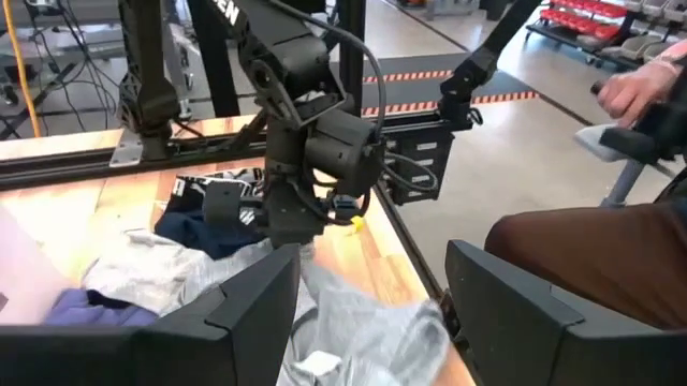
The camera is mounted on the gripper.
Query: Need the farther of the worktop @ x=64, y=214 and the spot at pixel x=309, y=73 from the camera.
Result: the worktop @ x=64, y=214
Query: What is the Euclidean distance between the worktop @ x=64, y=214 and the grey garment @ x=354, y=328? Measure in mm.
Result: approx. 512 millimetres
Query: Is it the grey garment @ x=354, y=328 or the spot at pixel x=448, y=192 that's farther from the camera?
Result: the spot at pixel x=448, y=192
Query: the depth at the spot at pixel x=57, y=287? Measure in mm.
Result: approx. 406 millimetres
Query: How far does the spot at pixel x=191, y=256 lie from the point of view of this shot? Measure in mm.
Result: approx. 438 millimetres
Query: Seen from the camera, which is farther off, the spot at pixel x=499, y=132 or the spot at pixel x=268, y=261?
Result: the spot at pixel x=499, y=132
Query: What is the direct line distance between the spot at pixel x=191, y=256 and the spot at pixel x=499, y=132? Measure in mm.
Result: approx. 2616 millimetres
Query: How far does the camera sit from the spot at pixel x=508, y=85? Measure in mm.
Result: approx. 3354 millimetres
